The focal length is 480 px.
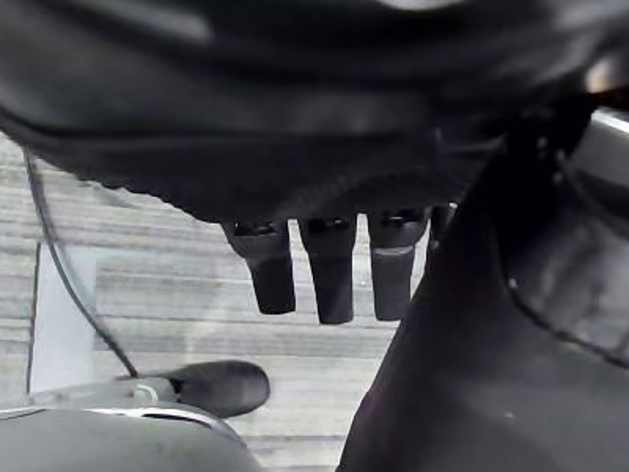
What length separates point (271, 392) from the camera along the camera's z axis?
586 mm

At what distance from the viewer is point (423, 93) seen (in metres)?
0.05

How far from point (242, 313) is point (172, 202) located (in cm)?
53.4

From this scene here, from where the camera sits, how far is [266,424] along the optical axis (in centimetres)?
57.8

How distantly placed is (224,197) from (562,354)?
61 millimetres

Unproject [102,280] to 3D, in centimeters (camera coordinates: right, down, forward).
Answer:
(-25.1, 5.7, 60.4)

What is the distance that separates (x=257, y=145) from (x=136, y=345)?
0.58 metres

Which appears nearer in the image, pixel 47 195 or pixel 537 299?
pixel 537 299

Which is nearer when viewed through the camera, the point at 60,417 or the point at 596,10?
the point at 596,10

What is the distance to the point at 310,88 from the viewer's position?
0.180ft

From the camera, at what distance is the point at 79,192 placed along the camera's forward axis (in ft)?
2.05

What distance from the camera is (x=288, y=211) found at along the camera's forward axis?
0.311 feet

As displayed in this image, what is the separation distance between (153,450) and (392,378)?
0.10 metres

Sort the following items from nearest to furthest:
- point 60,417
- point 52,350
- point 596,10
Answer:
point 596,10 < point 60,417 < point 52,350

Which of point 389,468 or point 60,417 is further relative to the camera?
point 60,417

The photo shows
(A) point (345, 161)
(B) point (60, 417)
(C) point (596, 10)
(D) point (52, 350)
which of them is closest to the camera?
(C) point (596, 10)

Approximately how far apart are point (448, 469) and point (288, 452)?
22.27 inches

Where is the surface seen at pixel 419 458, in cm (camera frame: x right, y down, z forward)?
(1.5, 3.2, 6.5)

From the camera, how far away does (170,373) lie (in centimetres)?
56.1

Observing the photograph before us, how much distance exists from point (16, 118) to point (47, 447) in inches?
6.88

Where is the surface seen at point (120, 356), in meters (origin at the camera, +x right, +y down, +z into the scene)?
(-0.231, 0.146, 0.587)

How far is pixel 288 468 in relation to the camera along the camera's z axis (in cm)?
56.8

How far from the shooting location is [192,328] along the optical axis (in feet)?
1.97
